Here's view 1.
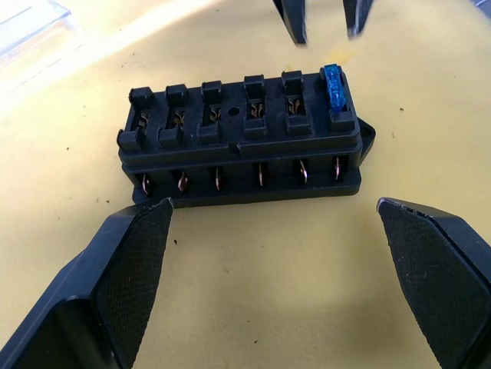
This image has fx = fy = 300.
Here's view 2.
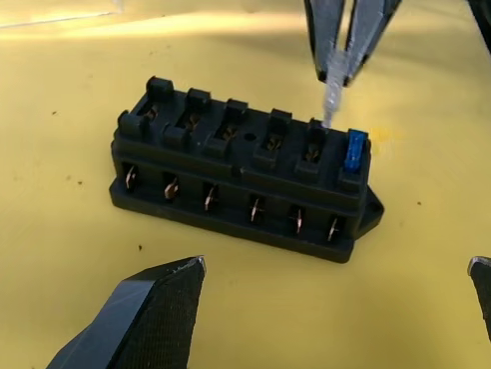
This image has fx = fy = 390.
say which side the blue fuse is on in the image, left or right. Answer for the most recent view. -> Right.
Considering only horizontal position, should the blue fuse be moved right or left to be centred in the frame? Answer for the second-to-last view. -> Left.
